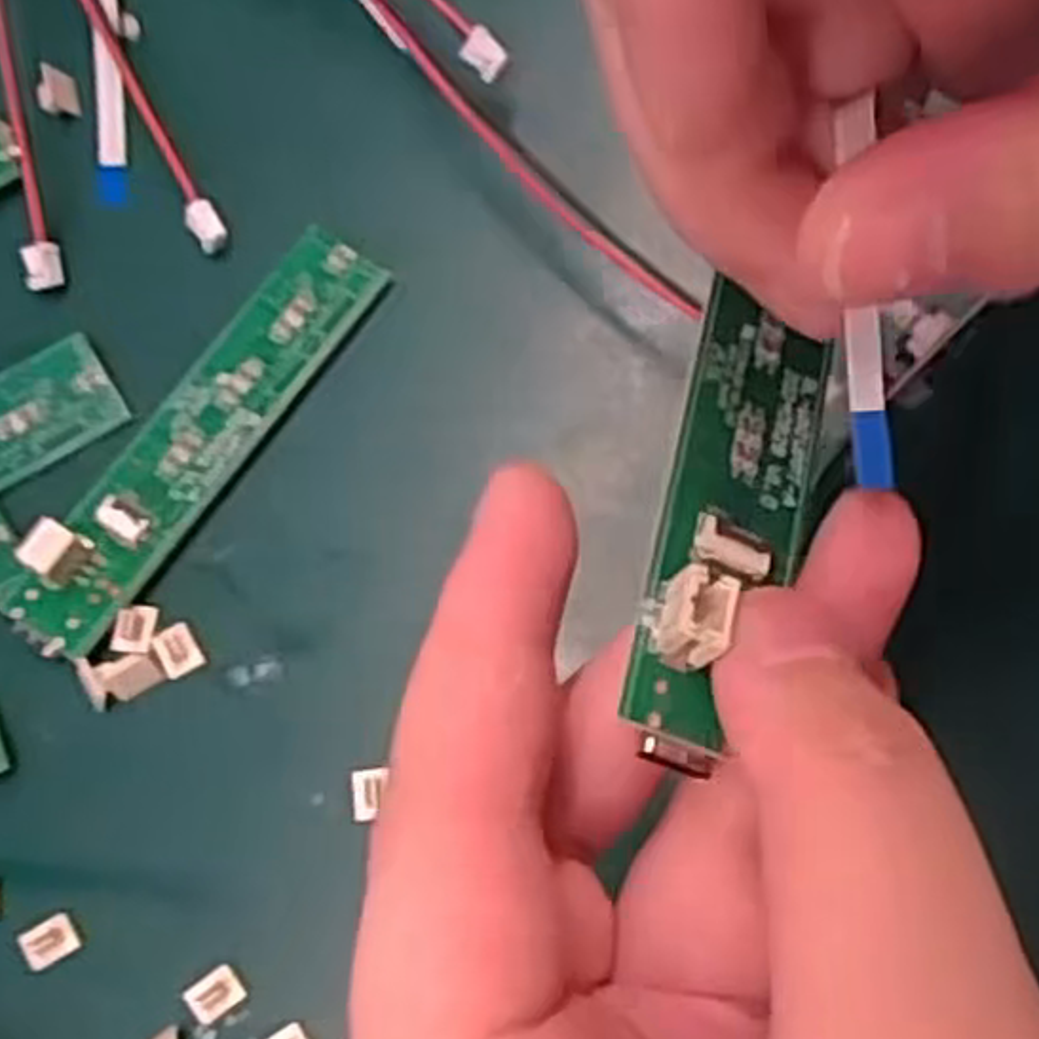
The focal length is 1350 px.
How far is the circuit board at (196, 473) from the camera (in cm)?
22.2
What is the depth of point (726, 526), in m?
0.142
